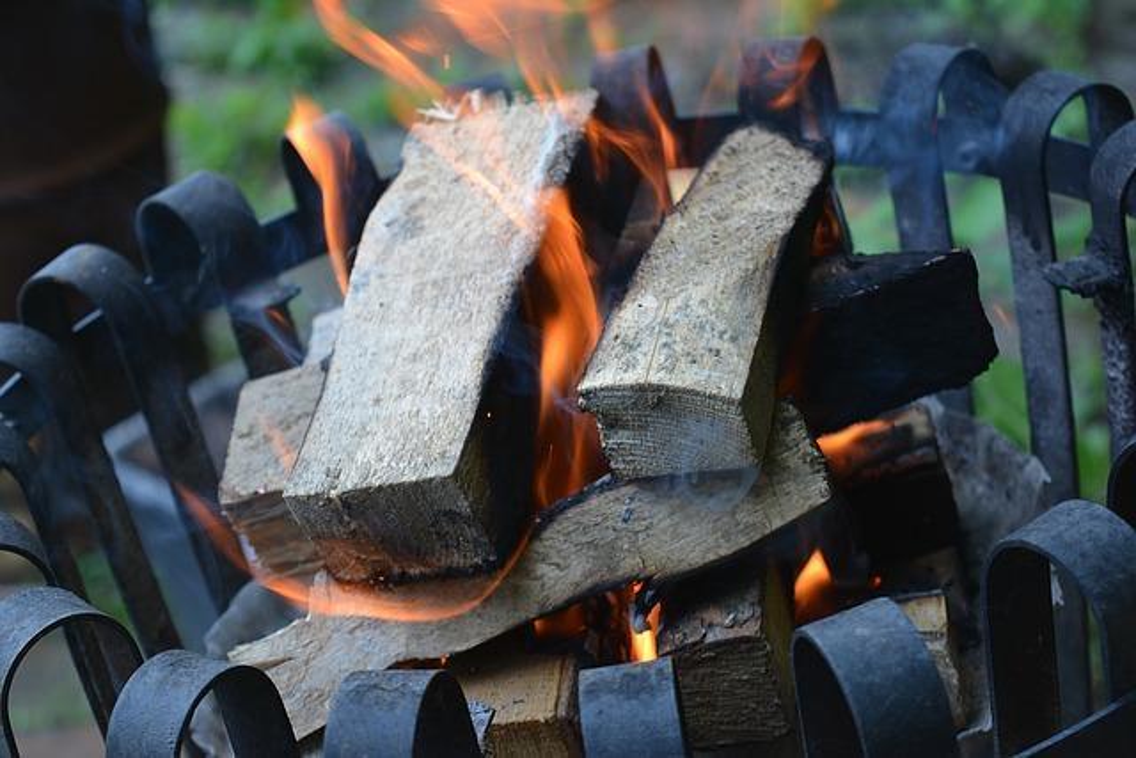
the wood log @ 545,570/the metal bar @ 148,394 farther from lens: the metal bar
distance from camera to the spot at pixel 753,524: 93.1 cm
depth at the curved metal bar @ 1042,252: 105.9 cm
